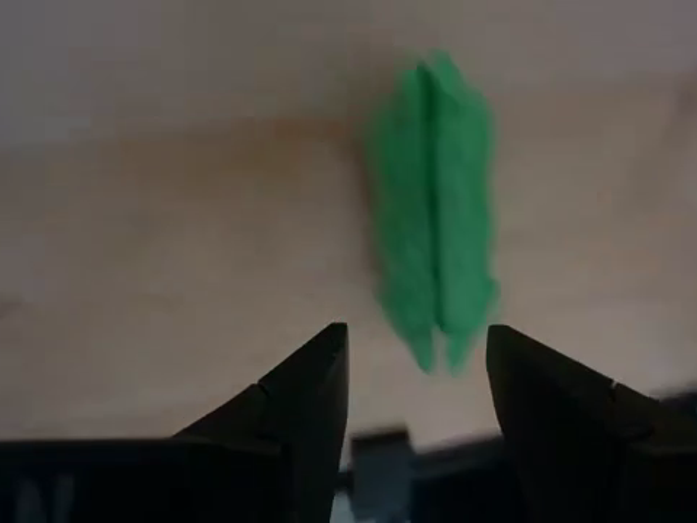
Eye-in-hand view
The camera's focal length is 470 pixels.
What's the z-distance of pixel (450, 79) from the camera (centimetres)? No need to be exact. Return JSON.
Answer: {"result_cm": 13}
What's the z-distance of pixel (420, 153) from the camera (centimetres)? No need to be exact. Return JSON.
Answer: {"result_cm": 12}
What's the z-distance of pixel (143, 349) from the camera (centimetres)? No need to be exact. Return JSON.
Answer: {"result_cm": 16}
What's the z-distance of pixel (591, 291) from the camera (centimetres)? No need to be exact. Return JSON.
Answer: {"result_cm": 18}
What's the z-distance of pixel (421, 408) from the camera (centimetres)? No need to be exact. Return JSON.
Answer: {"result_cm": 20}
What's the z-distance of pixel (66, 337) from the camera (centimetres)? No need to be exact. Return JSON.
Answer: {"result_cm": 15}
